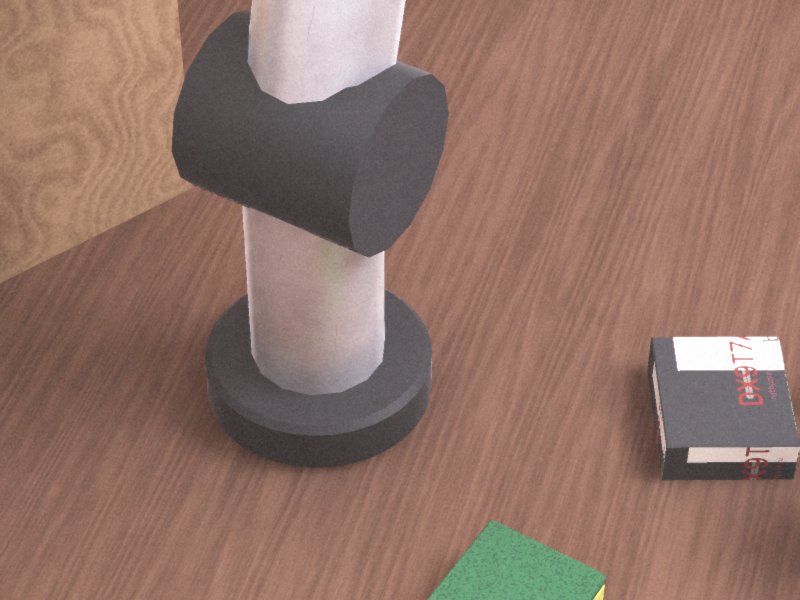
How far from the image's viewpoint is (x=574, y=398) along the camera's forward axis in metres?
1.244

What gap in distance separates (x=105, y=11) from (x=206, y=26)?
10.53 inches

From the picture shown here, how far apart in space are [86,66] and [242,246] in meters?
0.159

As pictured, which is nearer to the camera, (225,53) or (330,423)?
(225,53)

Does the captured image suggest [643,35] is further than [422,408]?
Yes

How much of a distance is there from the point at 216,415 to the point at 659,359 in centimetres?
26.0

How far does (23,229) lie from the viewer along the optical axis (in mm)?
1300

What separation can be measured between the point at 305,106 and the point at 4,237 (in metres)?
0.309

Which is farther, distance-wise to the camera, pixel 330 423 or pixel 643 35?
pixel 643 35

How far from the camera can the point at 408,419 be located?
1208 mm

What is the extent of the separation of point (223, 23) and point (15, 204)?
9.80 inches

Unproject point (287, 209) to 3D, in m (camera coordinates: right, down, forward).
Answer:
(-0.058, -0.047, 1.085)

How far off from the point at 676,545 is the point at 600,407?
0.361 feet

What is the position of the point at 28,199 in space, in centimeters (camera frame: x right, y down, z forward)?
(-22.8, -6.2, 128.9)

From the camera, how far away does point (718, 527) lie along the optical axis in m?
1.173

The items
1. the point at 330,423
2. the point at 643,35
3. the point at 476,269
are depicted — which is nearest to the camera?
the point at 330,423

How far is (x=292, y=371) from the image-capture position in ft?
3.896

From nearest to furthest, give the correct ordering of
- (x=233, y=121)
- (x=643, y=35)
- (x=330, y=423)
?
(x=233, y=121), (x=330, y=423), (x=643, y=35)

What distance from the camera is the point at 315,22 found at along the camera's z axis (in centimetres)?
104.0

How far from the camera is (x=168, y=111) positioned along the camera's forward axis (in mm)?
1325

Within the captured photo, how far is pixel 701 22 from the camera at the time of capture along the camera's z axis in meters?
1.513

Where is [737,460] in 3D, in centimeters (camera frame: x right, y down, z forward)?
(19.0, 9.0, 118.5)

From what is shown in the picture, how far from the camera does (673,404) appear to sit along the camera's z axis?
47.26 inches
